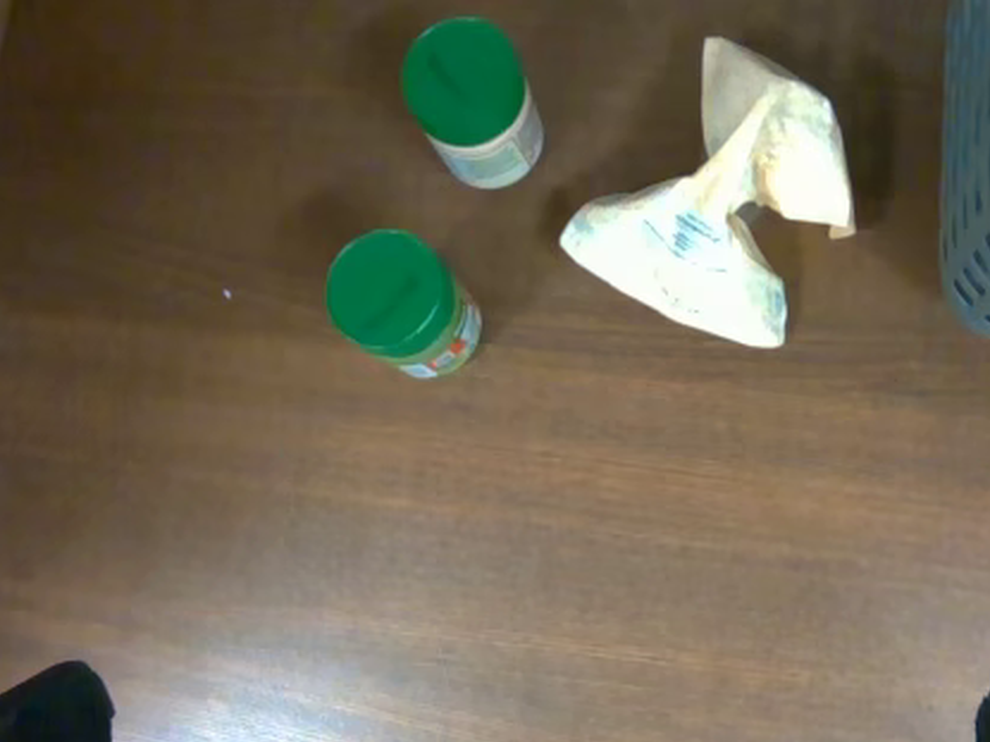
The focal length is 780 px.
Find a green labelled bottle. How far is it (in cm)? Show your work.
Location: (406, 313)
Edges: (344, 249), (459, 364)
Apparent size = √((459 - 344)² + (364 - 249)²) = 163 px
Physical size ≈ 9.1 cm
Depth = focal length · physical size / apparent size = 780 · 9.1 / 163 = 43.5 cm
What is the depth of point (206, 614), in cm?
48.9
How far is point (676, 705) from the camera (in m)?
0.444
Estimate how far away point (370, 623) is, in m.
0.474
